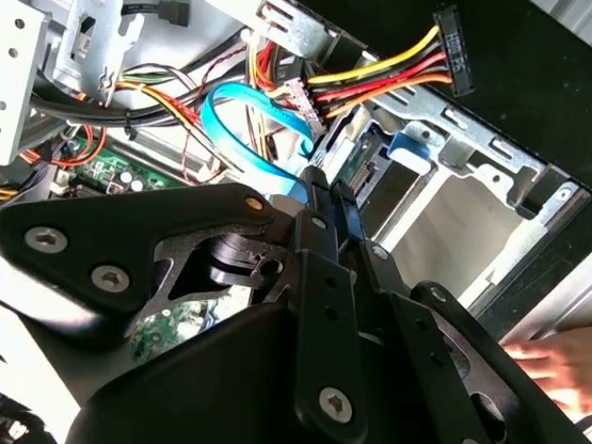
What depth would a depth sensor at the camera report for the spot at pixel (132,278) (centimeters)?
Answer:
7.2 cm
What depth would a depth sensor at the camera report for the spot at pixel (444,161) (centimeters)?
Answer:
17.2 cm
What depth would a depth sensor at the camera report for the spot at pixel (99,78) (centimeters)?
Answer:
24.4 cm
